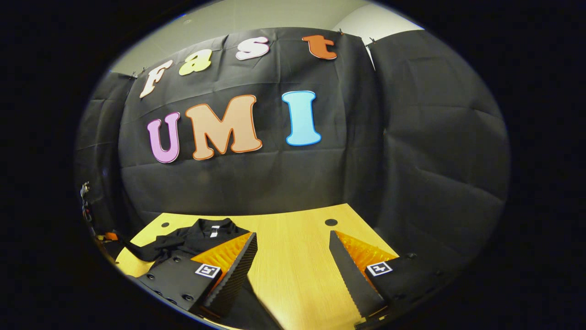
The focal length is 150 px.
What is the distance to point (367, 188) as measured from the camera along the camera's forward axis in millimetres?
786

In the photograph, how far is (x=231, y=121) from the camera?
60.6 centimetres

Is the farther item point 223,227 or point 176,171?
point 176,171

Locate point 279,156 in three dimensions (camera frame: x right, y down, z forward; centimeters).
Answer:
(-4.5, -12.0, 68.0)

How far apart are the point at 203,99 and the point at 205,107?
5.7cm

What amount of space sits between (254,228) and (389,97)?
1024mm

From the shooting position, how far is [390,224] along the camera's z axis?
2.536ft

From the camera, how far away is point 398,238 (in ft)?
2.319

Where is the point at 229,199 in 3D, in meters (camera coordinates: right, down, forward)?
(-0.304, 0.112, 0.707)

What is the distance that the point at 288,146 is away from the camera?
0.672 m

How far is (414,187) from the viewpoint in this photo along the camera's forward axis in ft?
1.955

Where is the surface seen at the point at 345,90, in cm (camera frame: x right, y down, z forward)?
(28.3, -50.9, 60.5)

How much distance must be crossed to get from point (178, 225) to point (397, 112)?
4.291 ft

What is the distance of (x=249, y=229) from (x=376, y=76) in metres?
1.155

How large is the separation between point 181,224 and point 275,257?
20.39 inches

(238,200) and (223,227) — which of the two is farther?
(238,200)

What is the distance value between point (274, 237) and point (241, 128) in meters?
0.537

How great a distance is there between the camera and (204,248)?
1.268 ft

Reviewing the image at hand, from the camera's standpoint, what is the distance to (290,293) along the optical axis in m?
0.259

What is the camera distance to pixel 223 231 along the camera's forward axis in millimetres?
515
